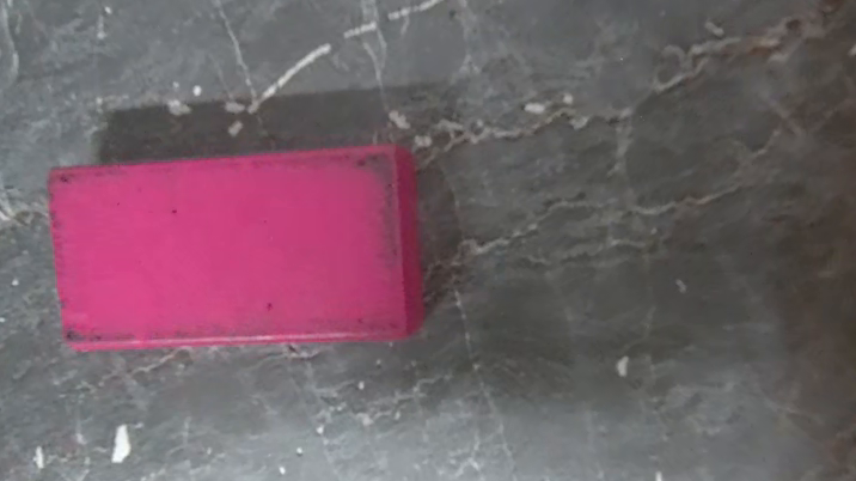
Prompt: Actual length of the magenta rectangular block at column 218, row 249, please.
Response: 6.1 cm

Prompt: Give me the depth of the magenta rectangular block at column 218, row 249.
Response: 13.1 cm

